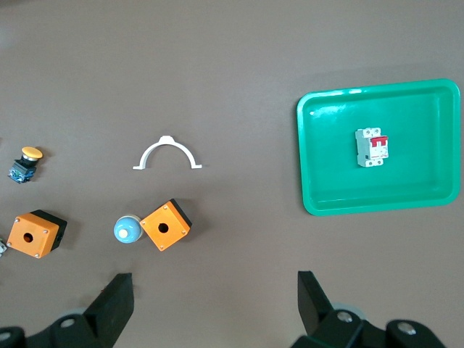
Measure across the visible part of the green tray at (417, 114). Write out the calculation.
True span ≈ 26.3 cm
Edge pixels: (375, 85), (386, 210)
Apparent span = √((386 - 375)² + (210 - 85)²) = 125 px
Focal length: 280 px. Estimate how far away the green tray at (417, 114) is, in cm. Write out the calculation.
Depth = focal length × true span / apparent span = 280 × 26.3 / 125 = 58.9 cm
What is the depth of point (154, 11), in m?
0.589
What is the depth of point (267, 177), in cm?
62.9
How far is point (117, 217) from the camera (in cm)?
65.0
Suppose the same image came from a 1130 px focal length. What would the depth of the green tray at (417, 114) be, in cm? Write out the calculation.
Depth = focal length × true span / apparent span = 1130 × 26.3 / 125 = 237.8 cm
